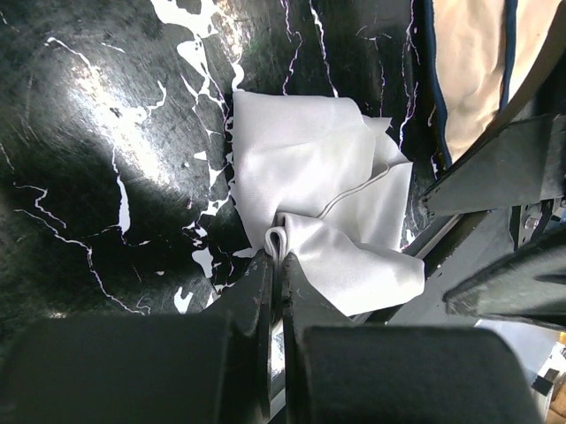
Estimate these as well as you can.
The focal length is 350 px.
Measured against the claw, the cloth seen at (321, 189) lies right.
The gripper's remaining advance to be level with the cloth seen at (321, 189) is 1.2 inches.
